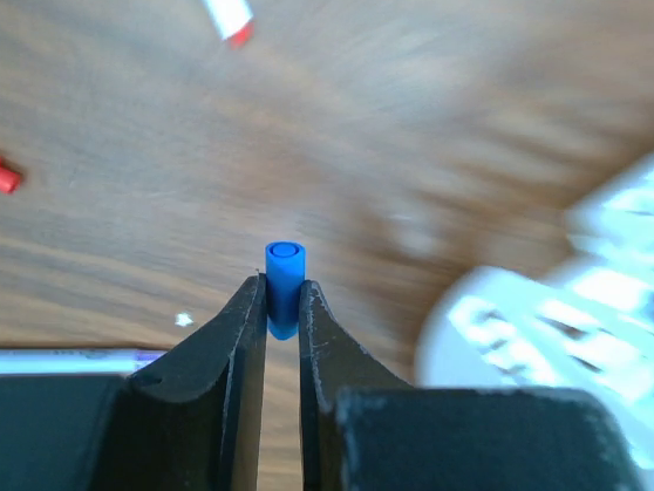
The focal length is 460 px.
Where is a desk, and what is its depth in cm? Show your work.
Location: (454, 104)
Endpoints: (4, 154), (645, 154)
Size in the image = 645 - 4 = 641 px
True size ≈ 31.8 cm
Distance from the camera = focal length × true size / size in the image = 460 × 31.8 / 641 = 22.8 cm
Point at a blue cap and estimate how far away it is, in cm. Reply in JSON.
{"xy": [286, 263], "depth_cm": 13.1}
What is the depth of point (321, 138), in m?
0.219
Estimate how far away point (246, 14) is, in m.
0.199
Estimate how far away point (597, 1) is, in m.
0.215
